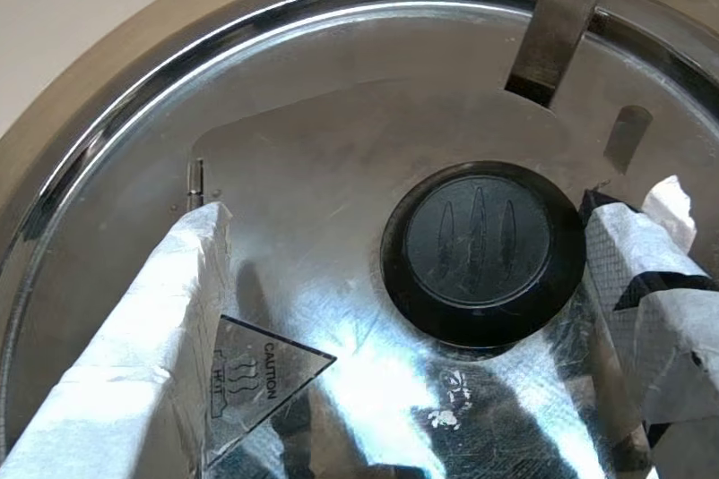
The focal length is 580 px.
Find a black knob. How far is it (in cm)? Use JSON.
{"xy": [480, 252], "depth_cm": 9.0}
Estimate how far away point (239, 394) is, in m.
0.10
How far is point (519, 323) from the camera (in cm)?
8.8
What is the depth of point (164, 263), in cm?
7.3
